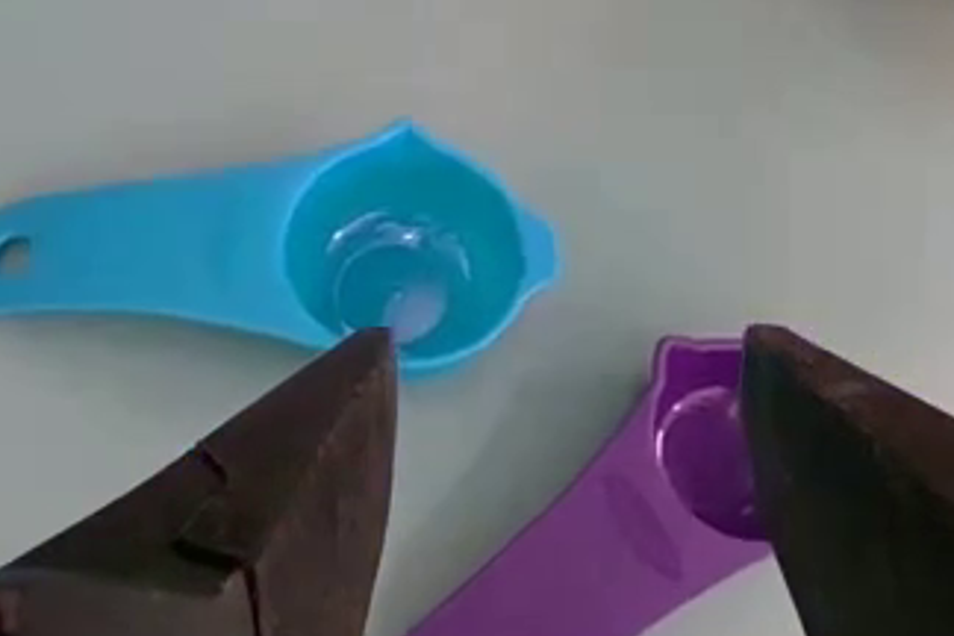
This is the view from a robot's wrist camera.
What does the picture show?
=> A blue and a purple plastic measuring scoop lie on a pale surface, with two dark gripper jaws in front of them.
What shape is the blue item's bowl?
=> It is round, with small pointed spouts on its rim.
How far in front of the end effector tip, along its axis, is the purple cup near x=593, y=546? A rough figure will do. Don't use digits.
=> nine centimetres
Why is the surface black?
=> It isn't; it's pale grey.
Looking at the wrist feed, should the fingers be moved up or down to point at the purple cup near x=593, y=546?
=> down
